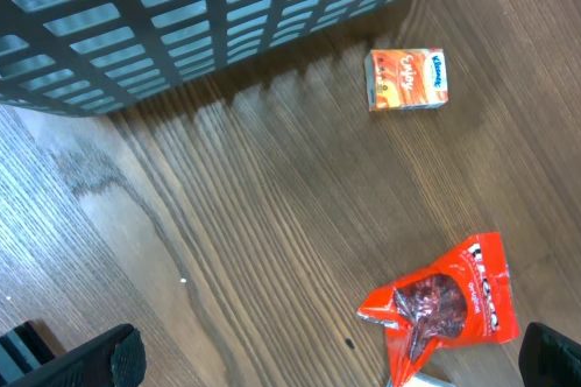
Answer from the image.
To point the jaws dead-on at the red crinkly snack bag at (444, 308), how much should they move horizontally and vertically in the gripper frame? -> 10.3 centimetres right and 15.8 centimetres down.
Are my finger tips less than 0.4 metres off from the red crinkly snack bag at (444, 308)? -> Yes.
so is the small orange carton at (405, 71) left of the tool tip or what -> No.
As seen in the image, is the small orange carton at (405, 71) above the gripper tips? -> Yes.
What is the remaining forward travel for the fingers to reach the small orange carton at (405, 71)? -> 30.0 centimetres forward.
